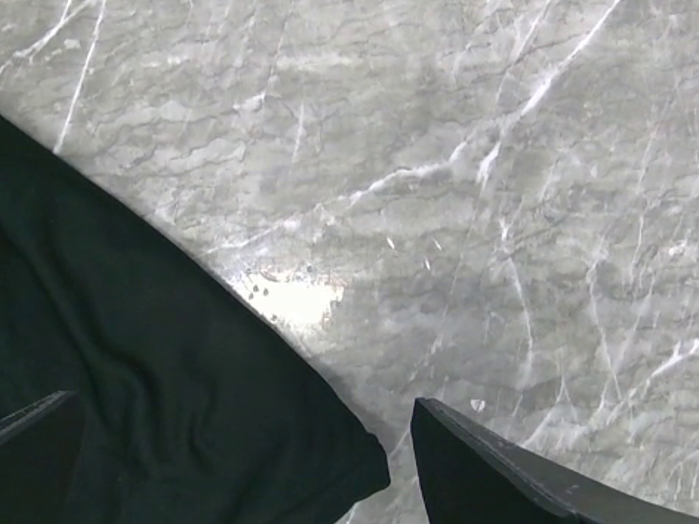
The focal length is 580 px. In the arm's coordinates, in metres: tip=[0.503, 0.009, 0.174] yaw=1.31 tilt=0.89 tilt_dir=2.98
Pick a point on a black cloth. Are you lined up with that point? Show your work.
Black cloth: pixel (31, 287)
Spot straight below the gripper: (292, 375)
Gap right in the picture ≈ -0.132 m
Gap up in the picture ≈ 0.041 m
Picture right, in the arm's axes = (cos(yaw), sin(yaw)) = (cos(1.31), sin(1.31)) = (0.258, 0.966)
Picture up, in the arm's axes = (-sin(yaw), cos(yaw)) = (-0.966, 0.258)
Move = gap right × picture right + gap up × picture up = -0.132 × (0.258, 0.966) + 0.041 × (-0.966, 0.258) = (-0.074, -0.117) m
New position = tip + move = (0.503, 0.009) + (-0.074, -0.117) = (0.429, -0.108) m
Length of the move = √((-0.074)² + (-0.117)²) = 0.138 m
Lined up (within 0.02 m)? 0.138 ≥ 0.02, so no
